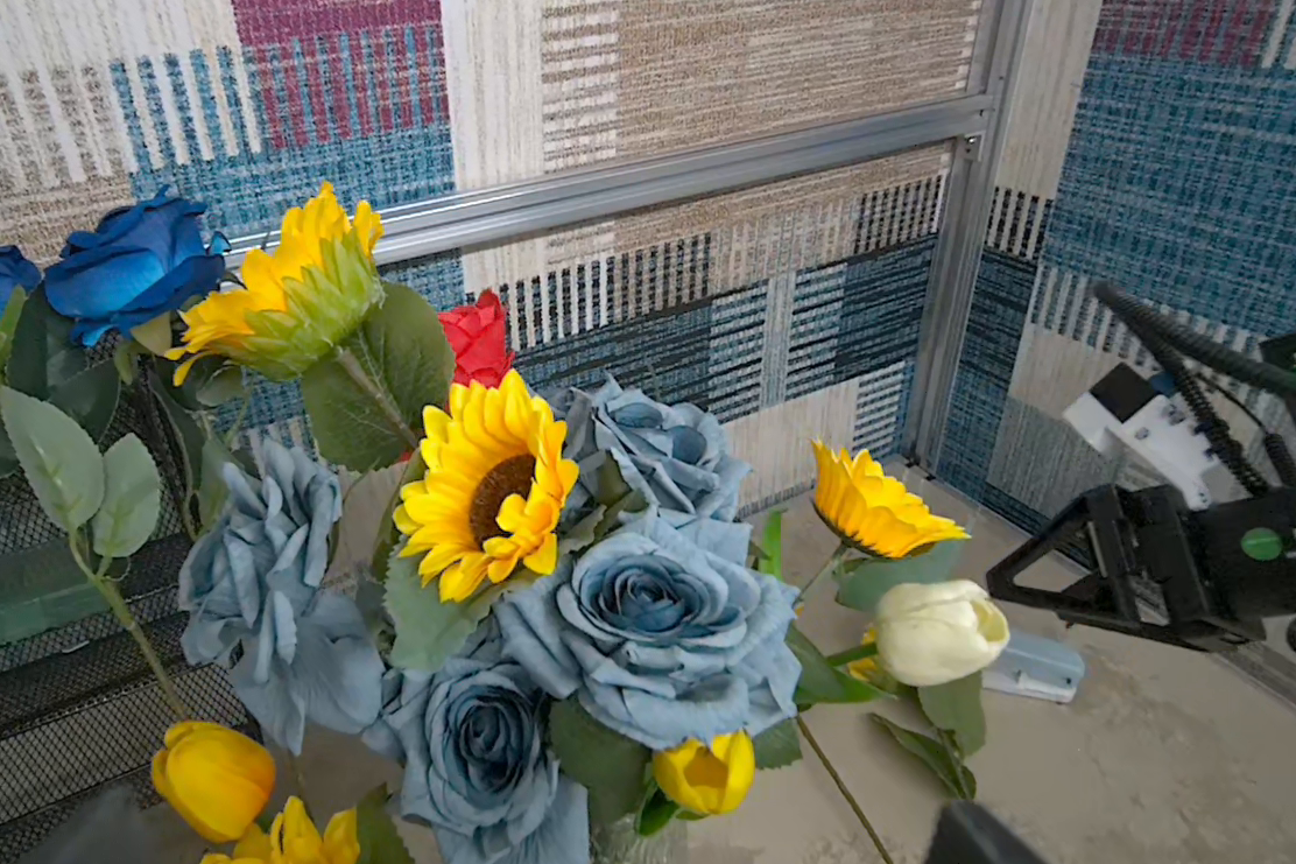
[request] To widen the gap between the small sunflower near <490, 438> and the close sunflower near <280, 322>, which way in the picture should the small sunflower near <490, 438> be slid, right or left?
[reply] right
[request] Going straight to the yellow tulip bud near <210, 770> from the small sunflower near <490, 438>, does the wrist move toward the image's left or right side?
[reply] left
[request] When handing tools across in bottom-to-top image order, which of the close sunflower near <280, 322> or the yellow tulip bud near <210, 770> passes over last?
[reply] the close sunflower
